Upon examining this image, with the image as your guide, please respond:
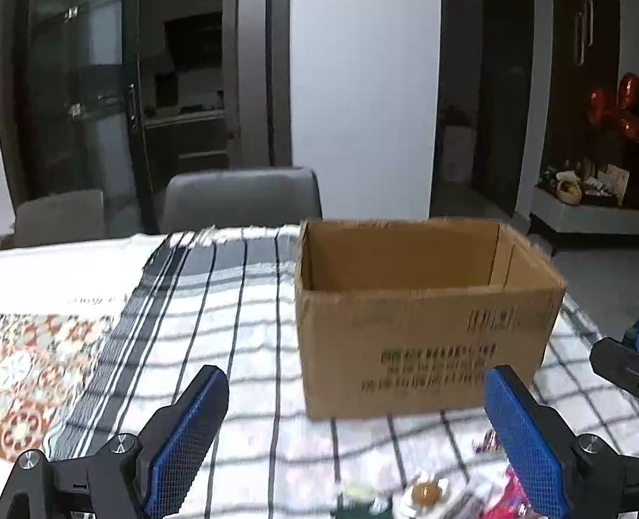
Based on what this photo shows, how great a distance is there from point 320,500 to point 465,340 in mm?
186

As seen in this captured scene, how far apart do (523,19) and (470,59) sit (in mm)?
981

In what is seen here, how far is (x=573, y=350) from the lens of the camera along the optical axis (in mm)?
387

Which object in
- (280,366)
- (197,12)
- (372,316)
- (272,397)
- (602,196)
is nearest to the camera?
(372,316)

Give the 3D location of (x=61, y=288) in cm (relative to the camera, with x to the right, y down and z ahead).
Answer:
(-51.3, 5.1, 59.1)

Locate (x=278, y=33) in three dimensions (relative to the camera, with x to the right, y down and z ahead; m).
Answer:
(-0.180, -0.874, 1.219)

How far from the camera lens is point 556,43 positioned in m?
1.768

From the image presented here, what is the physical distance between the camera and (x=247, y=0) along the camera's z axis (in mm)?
1280

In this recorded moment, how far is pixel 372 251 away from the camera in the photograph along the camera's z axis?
1.328 ft

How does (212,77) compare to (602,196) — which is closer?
(602,196)

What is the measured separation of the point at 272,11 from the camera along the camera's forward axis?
117.5cm

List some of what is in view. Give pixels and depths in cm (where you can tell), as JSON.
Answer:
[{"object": "checked tablecloth", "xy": [240, 318], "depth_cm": 49.9}, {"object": "patterned mat", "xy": [3, 377]}, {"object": "round amber candy", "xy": [425, 493], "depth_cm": 24.8}, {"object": "red packet", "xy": [506, 518], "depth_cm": 20.6}]

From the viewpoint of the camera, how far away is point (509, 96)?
2.556 m

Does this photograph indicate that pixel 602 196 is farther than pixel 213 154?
No

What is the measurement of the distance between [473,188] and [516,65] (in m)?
1.371

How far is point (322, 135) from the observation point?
1.416 metres

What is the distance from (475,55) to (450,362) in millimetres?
3726

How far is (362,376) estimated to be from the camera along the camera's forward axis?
0.303 metres
